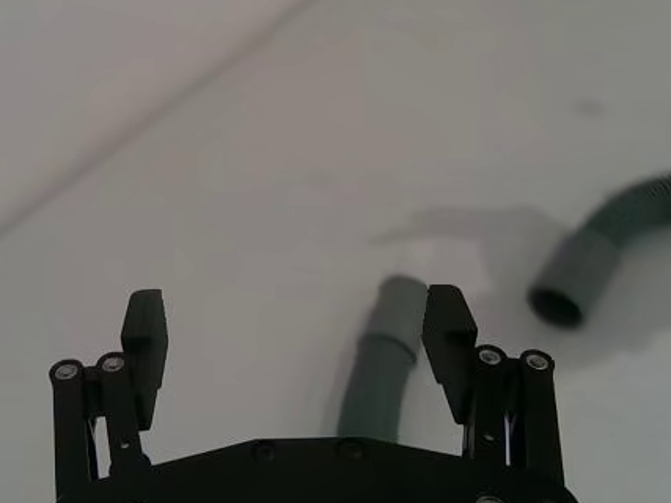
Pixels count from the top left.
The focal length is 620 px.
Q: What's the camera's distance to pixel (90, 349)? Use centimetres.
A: In camera coordinates, pixel (90, 349) has a depth of 26.7 centimetres.
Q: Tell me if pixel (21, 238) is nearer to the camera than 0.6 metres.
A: yep
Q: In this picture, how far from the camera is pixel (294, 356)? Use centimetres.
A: In camera coordinates, pixel (294, 356) has a depth of 26.6 centimetres.
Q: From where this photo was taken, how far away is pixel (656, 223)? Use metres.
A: The range from the camera to pixel (656, 223) is 0.333 metres.
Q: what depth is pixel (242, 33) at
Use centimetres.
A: The camera is separated from pixel (242, 33) by 50.3 centimetres.
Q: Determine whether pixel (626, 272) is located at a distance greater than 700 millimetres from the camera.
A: nope
